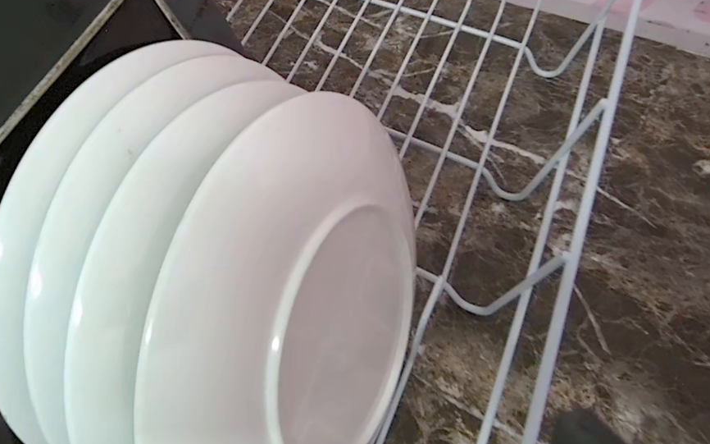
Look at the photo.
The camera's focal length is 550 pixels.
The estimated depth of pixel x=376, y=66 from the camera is 0.446 metres.
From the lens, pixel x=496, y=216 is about 0.395 metres away.
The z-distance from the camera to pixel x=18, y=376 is 0.198 metres.
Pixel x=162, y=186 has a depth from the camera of 0.193 metres.
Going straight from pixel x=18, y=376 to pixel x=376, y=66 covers 0.334 metres.
